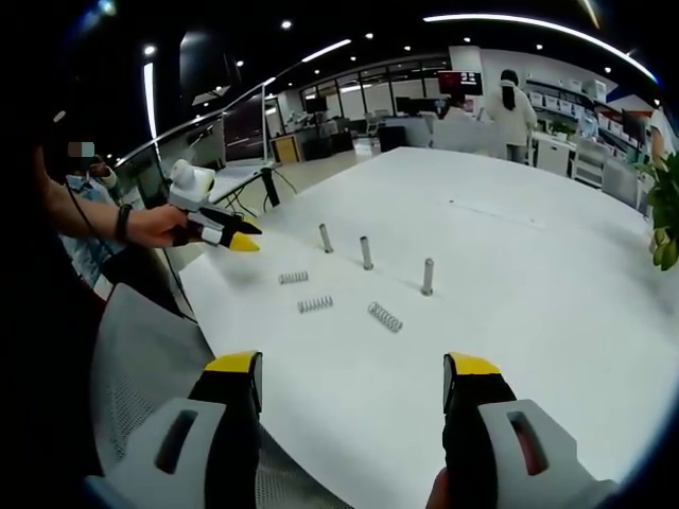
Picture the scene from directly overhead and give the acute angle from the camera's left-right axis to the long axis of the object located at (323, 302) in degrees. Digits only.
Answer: 8
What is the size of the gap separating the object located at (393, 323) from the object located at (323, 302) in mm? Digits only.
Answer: 58
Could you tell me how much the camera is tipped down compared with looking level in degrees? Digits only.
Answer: 35
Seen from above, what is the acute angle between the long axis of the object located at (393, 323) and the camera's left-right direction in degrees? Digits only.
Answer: 55
